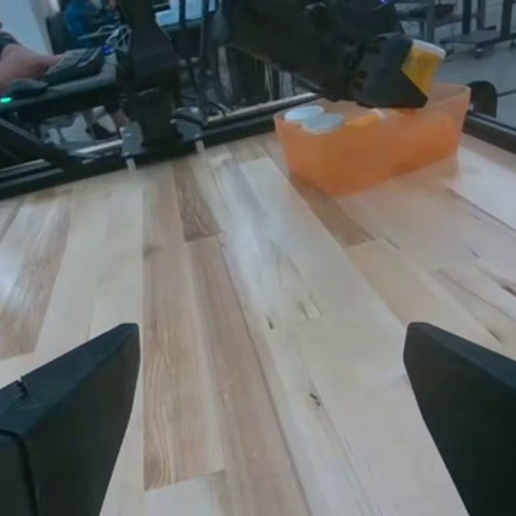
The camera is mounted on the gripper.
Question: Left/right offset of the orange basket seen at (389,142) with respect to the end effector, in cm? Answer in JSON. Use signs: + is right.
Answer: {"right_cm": 15}

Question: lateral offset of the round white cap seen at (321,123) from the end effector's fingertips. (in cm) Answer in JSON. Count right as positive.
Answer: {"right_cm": 9}

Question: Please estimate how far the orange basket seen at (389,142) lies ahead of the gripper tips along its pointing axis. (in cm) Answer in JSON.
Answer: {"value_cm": 40}

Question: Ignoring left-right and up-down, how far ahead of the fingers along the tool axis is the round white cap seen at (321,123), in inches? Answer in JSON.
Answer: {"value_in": 16}

